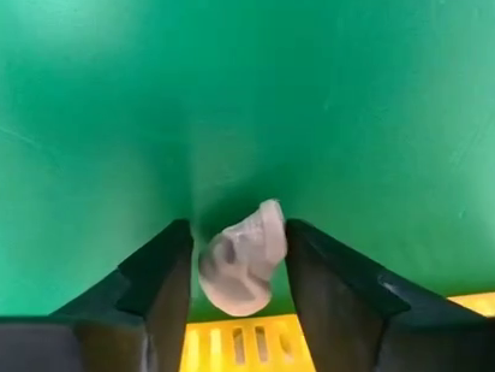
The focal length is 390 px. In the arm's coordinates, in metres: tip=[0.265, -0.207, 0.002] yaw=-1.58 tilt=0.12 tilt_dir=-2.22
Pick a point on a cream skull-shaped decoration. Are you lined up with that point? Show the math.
Cream skull-shaped decoration: pixel (242, 260)
Going straight down, the gripper lands at: (237, 238)
Error right in the image: about -0.001 m
Error up in the image: about 0.002 m
Image right, in the arm's axes = (cos(yaw), sin(yaw)) = (cos(-1.58), sin(-1.58)) = (-0.009, -1.000)
Image up, in the arm's axes = (-sin(yaw), cos(yaw)) = (1.000, -0.009)
Move = error right * image right + error up * image up = -0.001 * (-0.009, -1.000) + 0.002 * (1.000, -0.009) = (0.002, 0.001) m
Goal = tip + move = (0.265, -0.207) + (0.002, 0.001) = (0.267, -0.206) m
Length of the move = sqrt(0.002^2 + 0.001^2) = 0.002 m
Lined up (within 0.02 m)? 0.002 < 0.02, so yes
